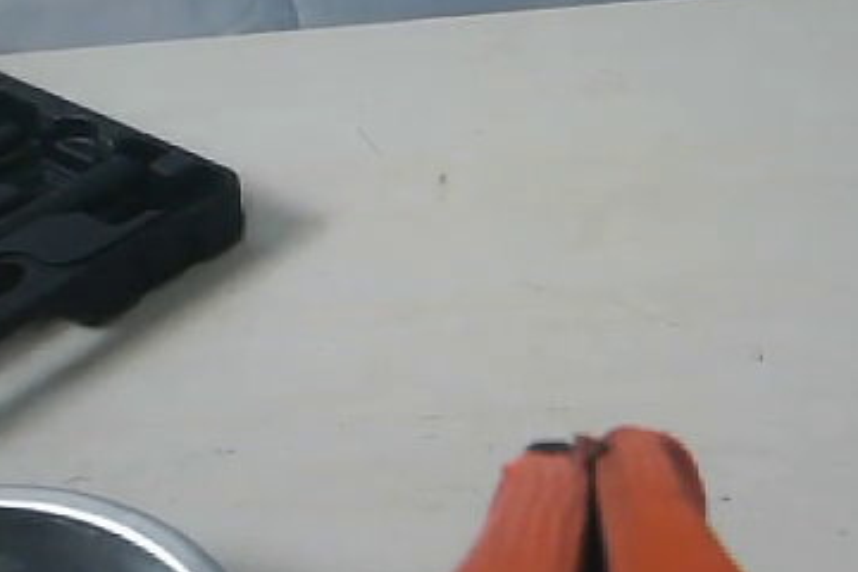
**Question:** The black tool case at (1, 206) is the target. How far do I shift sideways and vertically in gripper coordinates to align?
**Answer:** It's 240 mm left and 95 mm down.

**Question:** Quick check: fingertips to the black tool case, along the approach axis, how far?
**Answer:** 357 mm along the approach axis.

